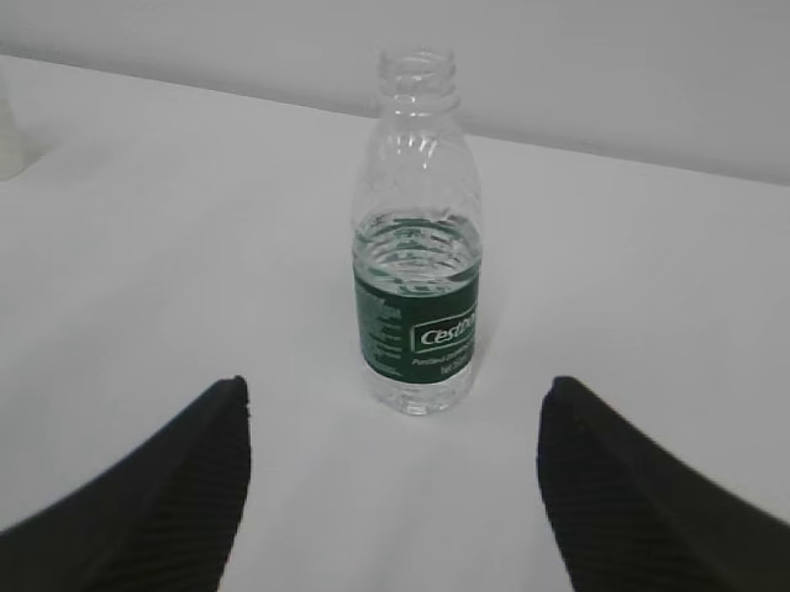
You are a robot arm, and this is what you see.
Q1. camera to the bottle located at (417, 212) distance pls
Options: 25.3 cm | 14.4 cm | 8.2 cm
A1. 25.3 cm

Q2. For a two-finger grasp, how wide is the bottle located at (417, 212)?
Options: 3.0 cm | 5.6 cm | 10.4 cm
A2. 5.6 cm

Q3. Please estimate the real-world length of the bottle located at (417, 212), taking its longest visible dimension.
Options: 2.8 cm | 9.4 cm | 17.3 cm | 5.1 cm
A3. 17.3 cm

